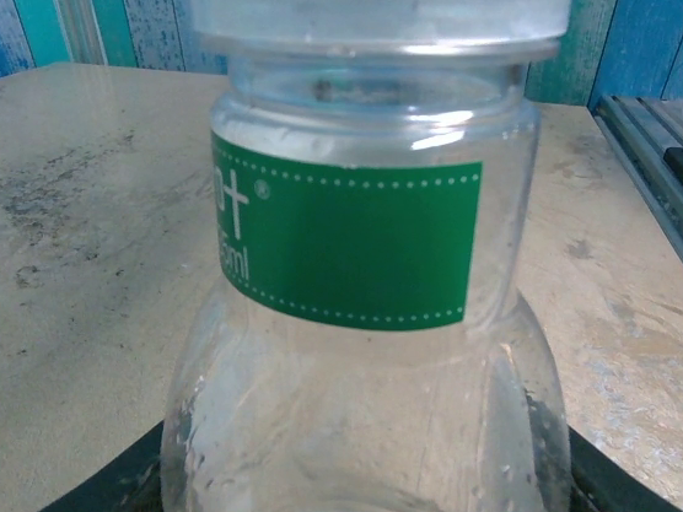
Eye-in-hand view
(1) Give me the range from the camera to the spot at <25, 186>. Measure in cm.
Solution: 35 centimetres.
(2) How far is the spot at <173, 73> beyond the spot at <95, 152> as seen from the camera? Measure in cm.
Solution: 23 centimetres.
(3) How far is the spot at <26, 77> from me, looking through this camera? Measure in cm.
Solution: 60 centimetres.
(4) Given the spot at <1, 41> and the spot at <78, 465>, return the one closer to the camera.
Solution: The spot at <78, 465>.
